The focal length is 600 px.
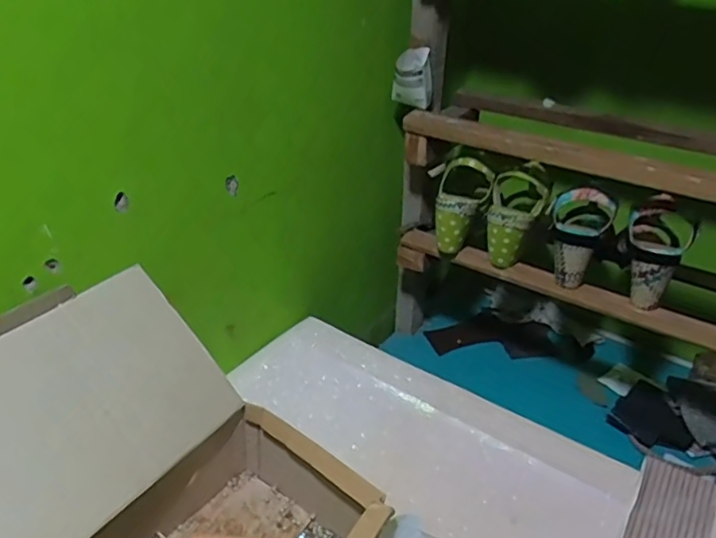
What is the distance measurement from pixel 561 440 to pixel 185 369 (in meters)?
0.467

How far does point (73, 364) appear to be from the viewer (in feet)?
1.877

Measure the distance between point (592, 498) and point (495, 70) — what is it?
786 millimetres

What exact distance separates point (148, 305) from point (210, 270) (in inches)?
5.55

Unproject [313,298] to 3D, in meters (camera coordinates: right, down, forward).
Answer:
(-0.073, 0.047, 0.976)

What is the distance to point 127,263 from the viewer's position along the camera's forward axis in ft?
2.183

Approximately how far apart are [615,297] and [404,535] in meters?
0.457

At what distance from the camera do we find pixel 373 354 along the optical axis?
86.2cm

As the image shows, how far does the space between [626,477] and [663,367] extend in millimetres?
489

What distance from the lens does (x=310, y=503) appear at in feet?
2.120

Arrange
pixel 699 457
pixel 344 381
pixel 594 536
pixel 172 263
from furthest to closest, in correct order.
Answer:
pixel 699 457, pixel 344 381, pixel 172 263, pixel 594 536

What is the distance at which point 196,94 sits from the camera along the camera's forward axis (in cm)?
66.8

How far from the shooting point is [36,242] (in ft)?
1.809

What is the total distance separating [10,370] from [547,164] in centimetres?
67.9

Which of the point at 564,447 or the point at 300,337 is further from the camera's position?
the point at 300,337

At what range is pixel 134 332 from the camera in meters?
0.612

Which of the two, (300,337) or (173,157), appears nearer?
(173,157)

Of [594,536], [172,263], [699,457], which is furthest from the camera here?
[699,457]

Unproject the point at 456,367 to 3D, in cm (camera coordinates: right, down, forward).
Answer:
(18.0, 18.0, 109.4)

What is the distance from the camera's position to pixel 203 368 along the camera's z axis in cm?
63.2

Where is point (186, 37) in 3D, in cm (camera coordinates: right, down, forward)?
(-18.1, -24.3, 63.0)

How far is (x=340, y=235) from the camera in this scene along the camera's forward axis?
1.003m

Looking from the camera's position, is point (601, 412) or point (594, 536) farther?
point (601, 412)
